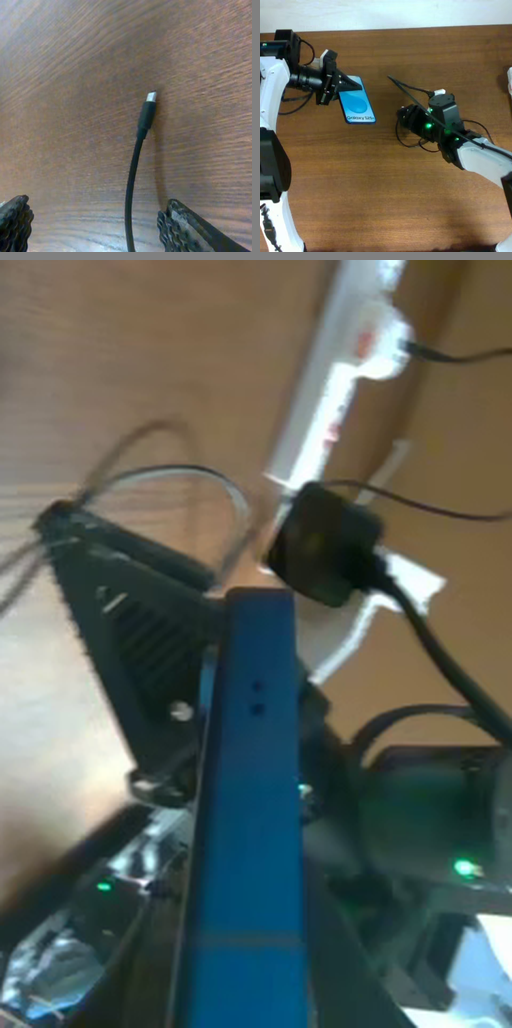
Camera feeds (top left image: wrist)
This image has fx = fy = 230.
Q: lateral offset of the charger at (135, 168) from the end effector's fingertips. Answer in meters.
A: 0.026 m to the right.
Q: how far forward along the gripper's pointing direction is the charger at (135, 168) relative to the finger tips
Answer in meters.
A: 0.060 m in the pointing direction.
